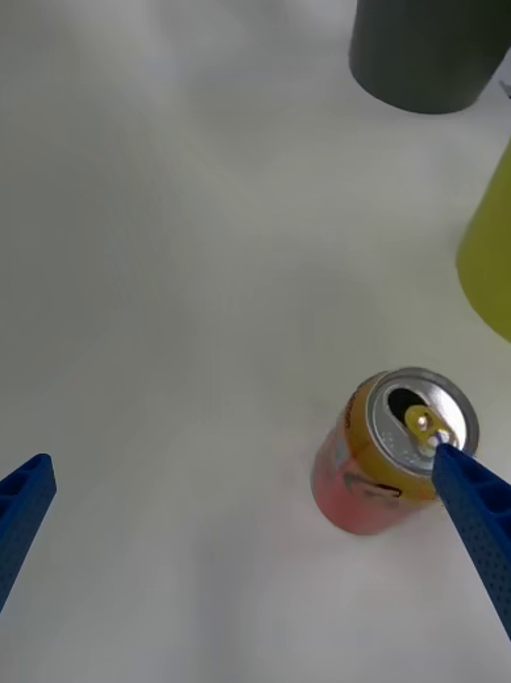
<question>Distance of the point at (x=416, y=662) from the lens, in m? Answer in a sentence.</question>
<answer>Along the camera's viewing axis, the point at (x=416, y=662) is 0.315 m out.</answer>
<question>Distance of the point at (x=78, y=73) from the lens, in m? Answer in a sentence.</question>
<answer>Along the camera's viewing axis, the point at (x=78, y=73) is 0.540 m out.</answer>
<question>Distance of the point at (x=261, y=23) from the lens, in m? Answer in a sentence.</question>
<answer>Along the camera's viewing axis, the point at (x=261, y=23) is 0.637 m out.</answer>
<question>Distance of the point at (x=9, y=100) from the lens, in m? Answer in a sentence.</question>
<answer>Along the camera's viewing axis, the point at (x=9, y=100) is 0.509 m out.</answer>
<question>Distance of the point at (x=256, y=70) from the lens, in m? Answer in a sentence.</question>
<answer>Along the camera's viewing axis, the point at (x=256, y=70) is 0.583 m out.</answer>
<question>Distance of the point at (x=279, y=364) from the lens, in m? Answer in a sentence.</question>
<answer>Along the camera's viewing axis, the point at (x=279, y=364) is 0.400 m out.</answer>
